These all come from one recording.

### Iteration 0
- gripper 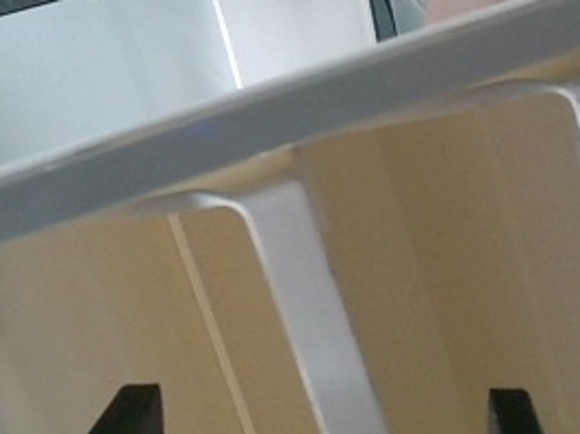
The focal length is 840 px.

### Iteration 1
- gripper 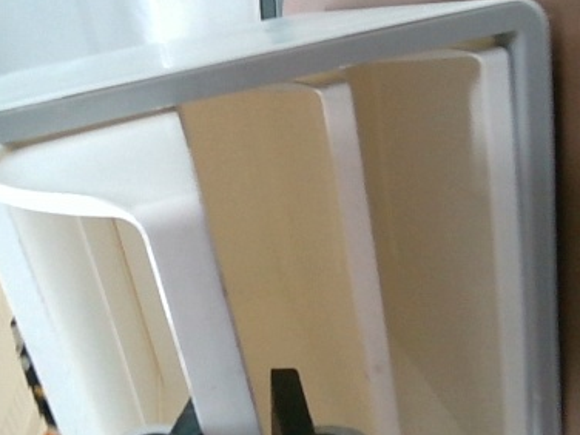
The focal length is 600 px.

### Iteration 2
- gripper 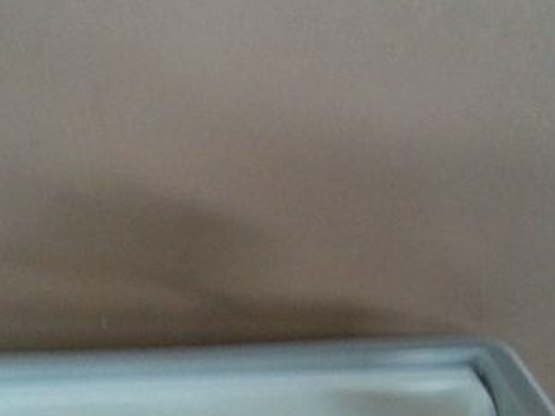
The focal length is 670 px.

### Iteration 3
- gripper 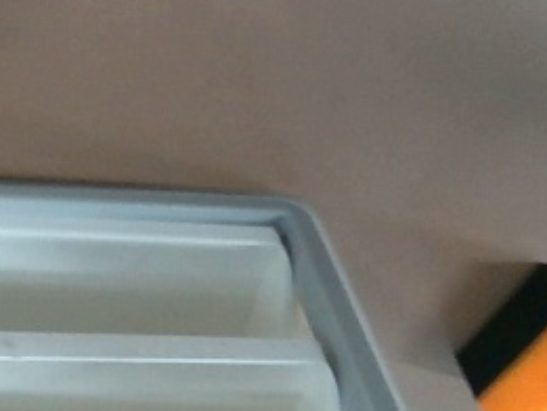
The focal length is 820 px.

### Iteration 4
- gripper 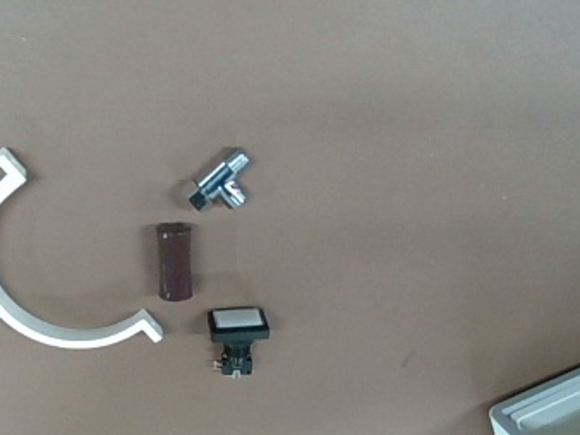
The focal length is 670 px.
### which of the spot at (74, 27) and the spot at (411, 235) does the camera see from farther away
the spot at (411, 235)

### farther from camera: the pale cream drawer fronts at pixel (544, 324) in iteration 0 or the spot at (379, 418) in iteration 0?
the pale cream drawer fronts at pixel (544, 324) in iteration 0

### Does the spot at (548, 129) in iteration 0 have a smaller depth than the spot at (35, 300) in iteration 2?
yep

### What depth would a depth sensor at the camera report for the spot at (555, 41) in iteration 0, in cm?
about 14.8 centimeters

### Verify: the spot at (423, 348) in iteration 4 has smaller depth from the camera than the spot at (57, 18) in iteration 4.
nope

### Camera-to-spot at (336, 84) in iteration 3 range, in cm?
about 35.4 centimeters

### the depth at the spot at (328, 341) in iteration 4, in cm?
about 62.2 centimeters

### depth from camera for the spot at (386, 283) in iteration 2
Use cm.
about 28.1 centimeters

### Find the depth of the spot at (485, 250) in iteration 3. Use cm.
about 43.7 centimeters

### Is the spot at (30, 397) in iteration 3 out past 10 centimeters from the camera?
yep

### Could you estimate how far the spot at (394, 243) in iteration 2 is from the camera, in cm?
about 27.4 centimeters

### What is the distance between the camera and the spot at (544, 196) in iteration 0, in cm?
about 19.6 centimeters

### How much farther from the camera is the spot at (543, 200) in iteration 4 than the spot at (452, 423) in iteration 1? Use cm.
24.5 centimeters

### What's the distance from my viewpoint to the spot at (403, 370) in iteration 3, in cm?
about 48.6 centimeters

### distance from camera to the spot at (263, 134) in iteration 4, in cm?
about 55.3 centimeters

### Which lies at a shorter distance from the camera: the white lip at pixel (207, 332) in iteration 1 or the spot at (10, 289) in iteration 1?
the white lip at pixel (207, 332) in iteration 1

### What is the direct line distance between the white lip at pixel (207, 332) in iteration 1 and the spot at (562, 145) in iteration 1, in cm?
about 19.0 centimeters

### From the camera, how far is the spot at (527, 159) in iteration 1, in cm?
about 25.0 centimeters

